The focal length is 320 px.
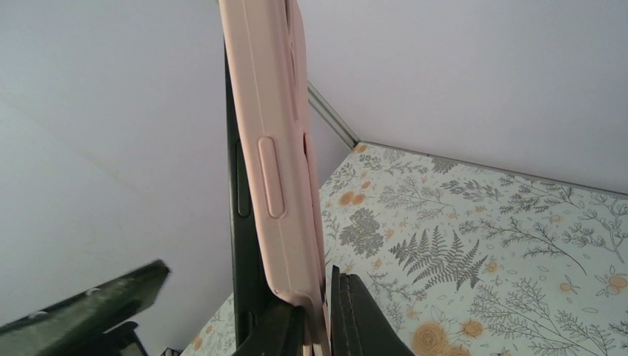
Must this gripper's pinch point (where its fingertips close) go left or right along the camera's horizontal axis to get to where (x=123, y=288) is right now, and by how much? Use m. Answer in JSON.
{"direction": "left", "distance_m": 0.067}

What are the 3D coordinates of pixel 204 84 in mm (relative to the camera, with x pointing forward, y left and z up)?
(709, 247, 216)

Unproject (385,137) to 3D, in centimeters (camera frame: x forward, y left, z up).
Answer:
(73.1, -16.1, 9.9)

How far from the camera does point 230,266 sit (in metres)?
0.834

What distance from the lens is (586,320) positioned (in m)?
0.308

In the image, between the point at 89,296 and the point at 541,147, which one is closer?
the point at 89,296

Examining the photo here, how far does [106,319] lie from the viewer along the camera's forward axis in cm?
11.3

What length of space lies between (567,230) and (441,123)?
230mm

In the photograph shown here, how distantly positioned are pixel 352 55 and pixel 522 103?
0.904 feet

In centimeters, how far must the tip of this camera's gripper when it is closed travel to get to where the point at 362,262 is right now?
48.2

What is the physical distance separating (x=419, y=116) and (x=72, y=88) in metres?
0.657

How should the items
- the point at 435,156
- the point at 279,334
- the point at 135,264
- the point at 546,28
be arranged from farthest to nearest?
the point at 135,264
the point at 435,156
the point at 546,28
the point at 279,334

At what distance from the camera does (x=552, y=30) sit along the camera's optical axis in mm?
268

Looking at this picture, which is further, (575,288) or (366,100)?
(366,100)

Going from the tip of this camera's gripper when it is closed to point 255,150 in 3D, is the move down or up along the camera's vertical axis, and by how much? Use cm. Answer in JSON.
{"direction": "up", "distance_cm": 4.1}

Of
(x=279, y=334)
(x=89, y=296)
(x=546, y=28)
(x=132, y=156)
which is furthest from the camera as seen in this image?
(x=132, y=156)

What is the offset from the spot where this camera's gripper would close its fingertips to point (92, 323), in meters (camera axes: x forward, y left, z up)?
(0.013, 0.078, -0.015)

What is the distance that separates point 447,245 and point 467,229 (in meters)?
0.037

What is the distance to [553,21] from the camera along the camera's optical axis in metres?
0.262

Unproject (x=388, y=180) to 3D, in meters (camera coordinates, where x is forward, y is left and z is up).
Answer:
(0.656, -0.150, 0.001)

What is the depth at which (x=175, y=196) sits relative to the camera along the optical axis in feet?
2.420

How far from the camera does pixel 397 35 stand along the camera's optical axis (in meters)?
0.413

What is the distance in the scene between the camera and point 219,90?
2.378ft

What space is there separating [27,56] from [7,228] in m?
0.333

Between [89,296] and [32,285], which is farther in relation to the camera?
[32,285]

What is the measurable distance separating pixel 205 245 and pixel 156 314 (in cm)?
20.7

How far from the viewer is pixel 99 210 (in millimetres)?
679
